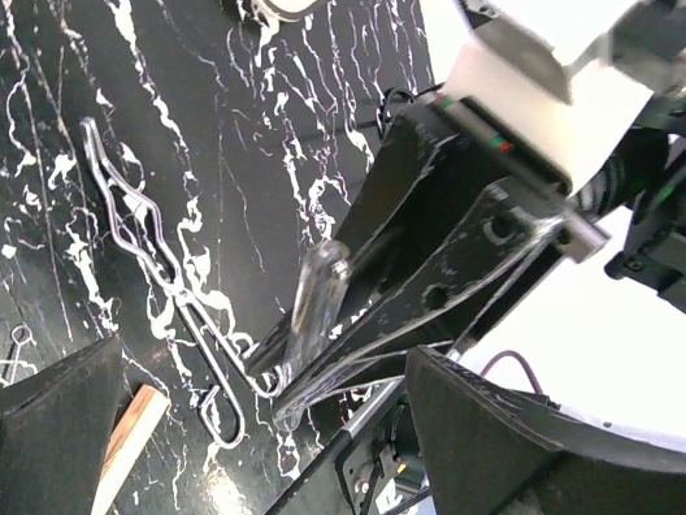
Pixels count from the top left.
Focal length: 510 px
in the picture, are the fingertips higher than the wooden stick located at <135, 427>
Yes.
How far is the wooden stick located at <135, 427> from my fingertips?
6.8 inches.
